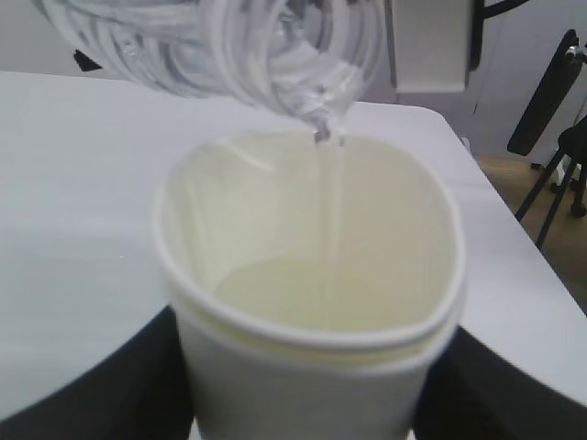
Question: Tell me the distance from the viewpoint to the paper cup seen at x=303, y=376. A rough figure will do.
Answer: 7 cm

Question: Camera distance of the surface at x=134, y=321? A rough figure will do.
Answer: 24 cm

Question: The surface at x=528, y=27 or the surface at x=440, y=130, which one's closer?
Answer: the surface at x=440, y=130

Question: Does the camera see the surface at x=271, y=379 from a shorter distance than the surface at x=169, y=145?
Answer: yes

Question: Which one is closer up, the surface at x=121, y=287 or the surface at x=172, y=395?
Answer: the surface at x=172, y=395

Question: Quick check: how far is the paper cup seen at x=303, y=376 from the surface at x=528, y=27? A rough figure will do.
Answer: 179 cm

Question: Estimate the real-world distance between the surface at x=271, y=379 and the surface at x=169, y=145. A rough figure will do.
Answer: 35 cm

